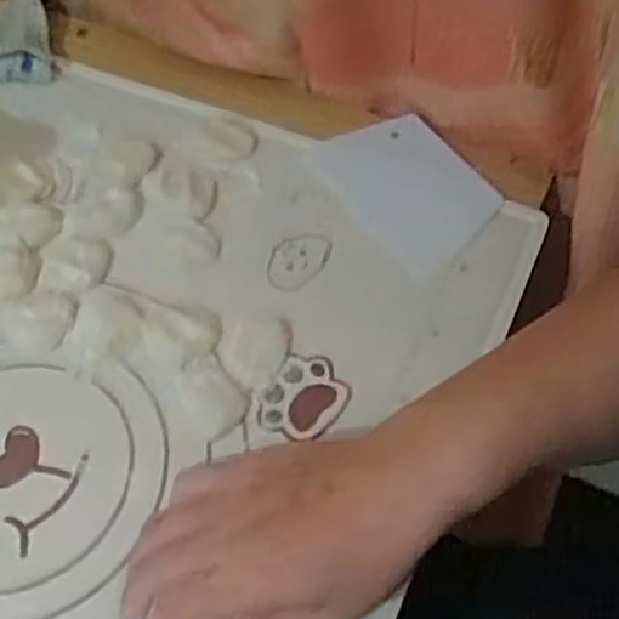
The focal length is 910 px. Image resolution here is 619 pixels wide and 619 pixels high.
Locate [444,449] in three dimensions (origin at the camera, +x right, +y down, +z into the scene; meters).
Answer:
(0.056, 0.058, 0.378)

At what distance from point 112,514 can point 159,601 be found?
81 millimetres

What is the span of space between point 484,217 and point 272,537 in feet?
0.843

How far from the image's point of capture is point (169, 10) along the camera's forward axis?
584mm

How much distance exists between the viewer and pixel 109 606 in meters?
0.420

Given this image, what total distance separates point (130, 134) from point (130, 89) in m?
0.037

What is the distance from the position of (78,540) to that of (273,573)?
0.124 meters

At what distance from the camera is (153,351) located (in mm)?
491

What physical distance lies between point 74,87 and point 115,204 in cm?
11.9

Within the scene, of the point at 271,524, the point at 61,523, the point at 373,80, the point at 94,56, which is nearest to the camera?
the point at 271,524

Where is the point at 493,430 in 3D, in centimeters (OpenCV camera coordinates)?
(7.7, 5.0, 38.0)

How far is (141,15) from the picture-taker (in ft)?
1.972

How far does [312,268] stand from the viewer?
1.724ft

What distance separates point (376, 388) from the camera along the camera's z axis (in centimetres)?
47.9

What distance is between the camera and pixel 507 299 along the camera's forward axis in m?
0.506

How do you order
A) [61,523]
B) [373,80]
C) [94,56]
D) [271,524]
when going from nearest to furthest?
[271,524] < [61,523] < [373,80] < [94,56]

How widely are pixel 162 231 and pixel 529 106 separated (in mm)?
223

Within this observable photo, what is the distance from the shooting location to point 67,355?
495 mm

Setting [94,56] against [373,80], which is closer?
[373,80]

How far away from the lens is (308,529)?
36.4 centimetres

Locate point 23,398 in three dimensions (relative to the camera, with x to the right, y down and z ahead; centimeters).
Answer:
(-15.0, 4.7, 48.3)

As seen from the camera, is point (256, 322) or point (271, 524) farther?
point (256, 322)
